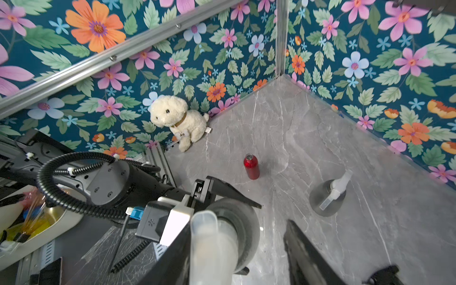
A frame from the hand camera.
distance, fingertips to the small red bottle seen at (250, 161) ... 416 mm
jaw tip to the whitish spray nozzle seen at (339, 183) distance ... 357 mm
